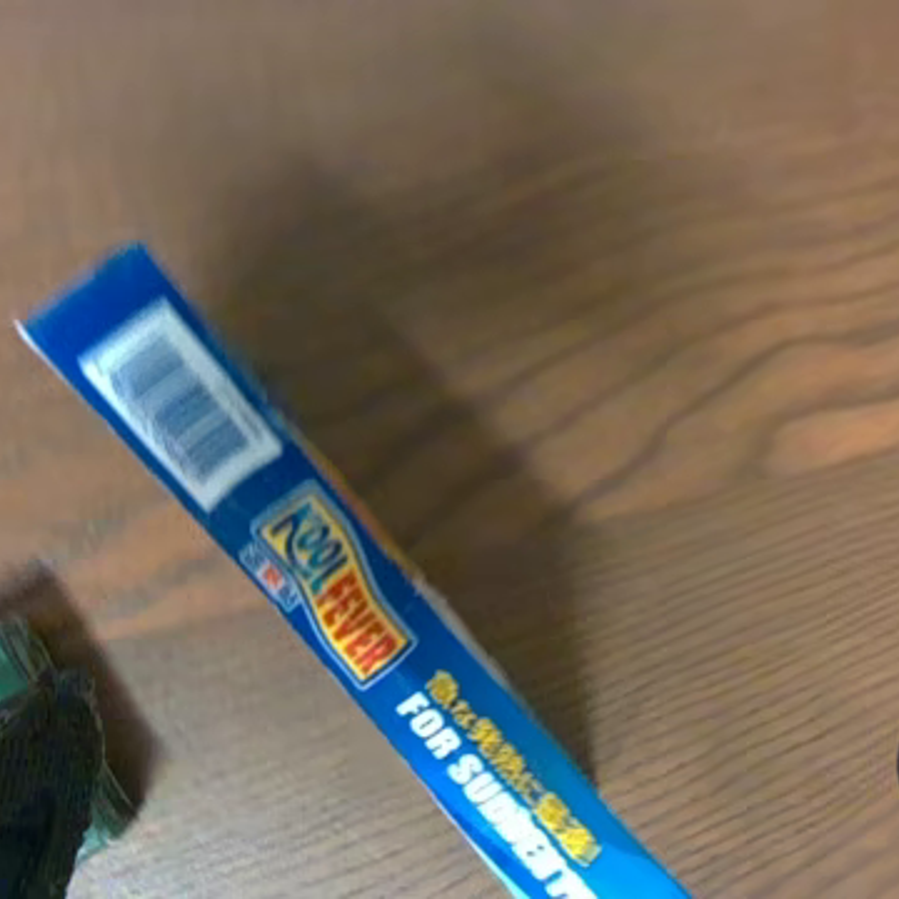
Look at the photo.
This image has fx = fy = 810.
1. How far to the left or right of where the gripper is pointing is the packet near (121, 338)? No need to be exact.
7 centimetres to the left
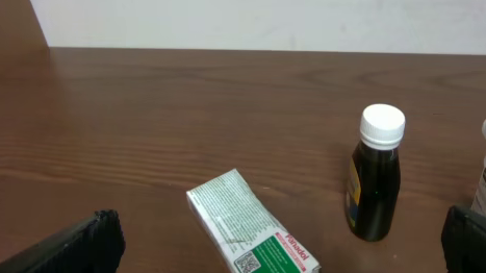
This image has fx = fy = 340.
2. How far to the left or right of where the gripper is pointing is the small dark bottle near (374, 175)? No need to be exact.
7 centimetres to the right
